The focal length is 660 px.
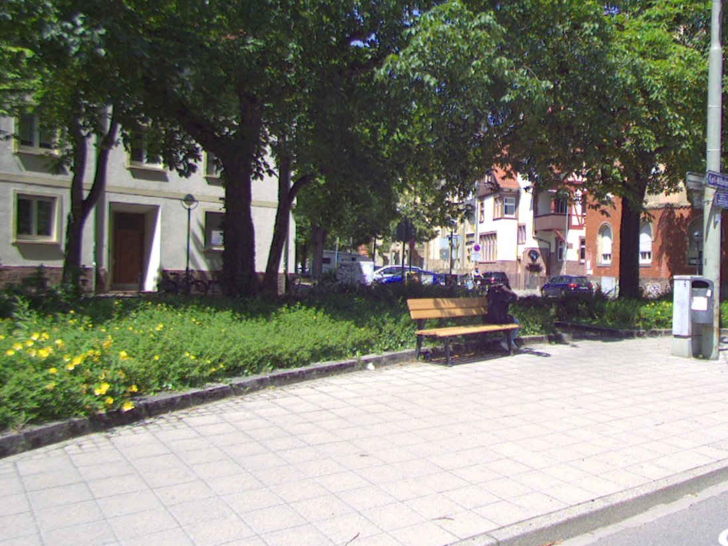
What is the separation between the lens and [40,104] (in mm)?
12410

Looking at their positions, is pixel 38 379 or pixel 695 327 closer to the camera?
pixel 38 379

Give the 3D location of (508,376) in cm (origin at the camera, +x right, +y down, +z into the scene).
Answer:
(177, 122, 781)

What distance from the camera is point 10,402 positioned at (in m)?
5.00

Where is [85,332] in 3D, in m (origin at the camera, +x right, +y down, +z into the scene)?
(-2.55, 0.53, 6.54)

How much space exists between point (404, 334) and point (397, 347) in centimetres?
33

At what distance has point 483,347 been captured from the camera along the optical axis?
10042mm

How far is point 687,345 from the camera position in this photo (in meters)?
10.3

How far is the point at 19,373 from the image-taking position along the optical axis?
5.10 metres

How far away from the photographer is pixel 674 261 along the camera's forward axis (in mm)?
33833

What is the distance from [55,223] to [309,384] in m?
21.3

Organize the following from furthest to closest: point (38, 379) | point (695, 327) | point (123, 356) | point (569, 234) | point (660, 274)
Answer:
point (569, 234) → point (660, 274) → point (695, 327) → point (123, 356) → point (38, 379)

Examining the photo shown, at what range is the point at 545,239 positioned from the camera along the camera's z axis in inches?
2227

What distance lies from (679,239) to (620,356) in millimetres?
27594

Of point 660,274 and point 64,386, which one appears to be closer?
point 64,386

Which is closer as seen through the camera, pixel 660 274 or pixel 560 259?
pixel 660 274

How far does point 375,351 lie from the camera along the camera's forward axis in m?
8.68

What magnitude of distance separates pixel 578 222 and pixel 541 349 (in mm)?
46037

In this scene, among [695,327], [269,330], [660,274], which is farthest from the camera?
[660,274]

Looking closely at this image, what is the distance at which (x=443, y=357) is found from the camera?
8.98 m

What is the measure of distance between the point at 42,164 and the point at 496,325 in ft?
58.5

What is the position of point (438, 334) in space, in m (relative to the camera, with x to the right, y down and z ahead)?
(1.00, 0.79, 8.65)

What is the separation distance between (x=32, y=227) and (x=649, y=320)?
21.3 m
